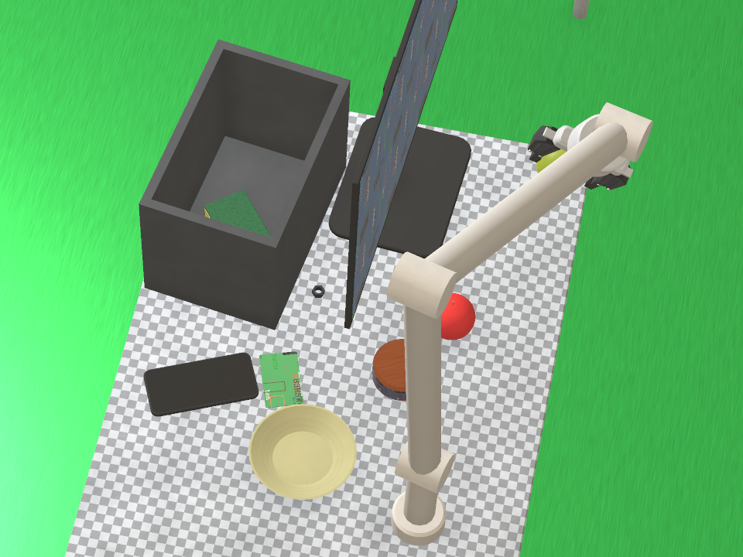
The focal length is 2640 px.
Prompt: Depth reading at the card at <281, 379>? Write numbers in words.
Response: Twelve feet

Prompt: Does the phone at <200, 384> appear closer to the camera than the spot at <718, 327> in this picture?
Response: Yep

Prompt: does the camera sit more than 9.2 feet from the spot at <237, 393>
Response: Yep

